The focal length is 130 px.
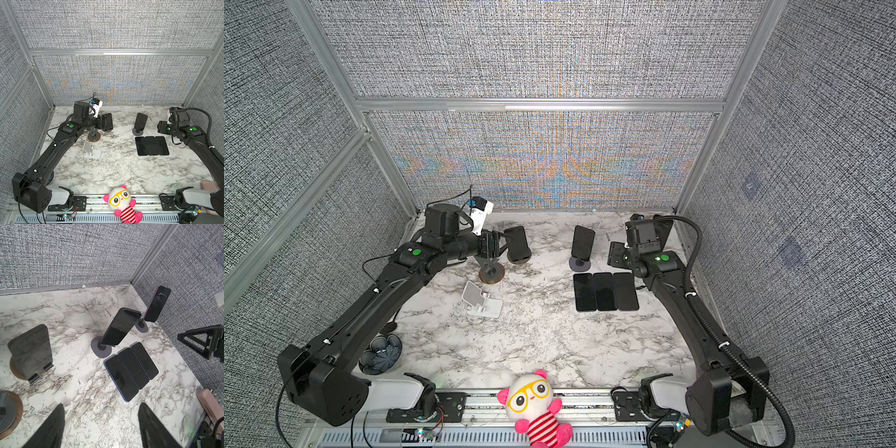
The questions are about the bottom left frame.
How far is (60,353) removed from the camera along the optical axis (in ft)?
1.259

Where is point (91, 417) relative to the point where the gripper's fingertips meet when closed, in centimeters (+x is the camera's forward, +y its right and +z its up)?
(25.2, -4.9, -16.2)

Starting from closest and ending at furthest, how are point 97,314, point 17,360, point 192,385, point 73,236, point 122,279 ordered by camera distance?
point 17,360, point 73,236, point 97,314, point 192,385, point 122,279

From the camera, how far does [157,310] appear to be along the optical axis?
575 mm

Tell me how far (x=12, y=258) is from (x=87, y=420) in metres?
0.503

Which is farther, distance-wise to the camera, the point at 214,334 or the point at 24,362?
the point at 214,334

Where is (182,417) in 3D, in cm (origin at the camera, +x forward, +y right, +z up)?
(50.3, 26.9, -29.5)

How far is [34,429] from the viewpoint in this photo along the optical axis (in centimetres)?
27.2

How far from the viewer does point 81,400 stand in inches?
13.85

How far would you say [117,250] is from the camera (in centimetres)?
58.8

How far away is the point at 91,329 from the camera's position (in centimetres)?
48.7

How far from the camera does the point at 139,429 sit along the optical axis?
0.396 m

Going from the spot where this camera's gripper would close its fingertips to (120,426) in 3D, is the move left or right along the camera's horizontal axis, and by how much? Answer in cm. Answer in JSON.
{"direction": "right", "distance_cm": 3.4}

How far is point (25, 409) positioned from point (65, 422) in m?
0.102

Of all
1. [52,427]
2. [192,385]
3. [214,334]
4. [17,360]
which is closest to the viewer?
[52,427]

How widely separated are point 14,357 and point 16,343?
33 mm

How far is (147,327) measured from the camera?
667 mm

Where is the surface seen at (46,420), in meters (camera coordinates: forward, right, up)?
(0.068, -0.038, -0.046)

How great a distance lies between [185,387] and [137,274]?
0.634m

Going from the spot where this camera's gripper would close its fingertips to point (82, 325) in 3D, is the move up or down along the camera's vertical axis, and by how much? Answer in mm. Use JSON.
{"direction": "up", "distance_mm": 89}

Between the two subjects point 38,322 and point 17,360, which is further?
point 38,322

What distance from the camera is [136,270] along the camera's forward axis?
31.17 inches

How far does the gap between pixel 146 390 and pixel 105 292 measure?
1.494 ft

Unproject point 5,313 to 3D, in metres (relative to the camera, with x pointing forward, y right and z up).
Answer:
(0.356, -0.327, 0.064)

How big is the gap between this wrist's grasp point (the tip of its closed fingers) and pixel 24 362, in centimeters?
22.2

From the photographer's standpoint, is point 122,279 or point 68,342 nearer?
point 68,342

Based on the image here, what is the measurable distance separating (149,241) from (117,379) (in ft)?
2.124
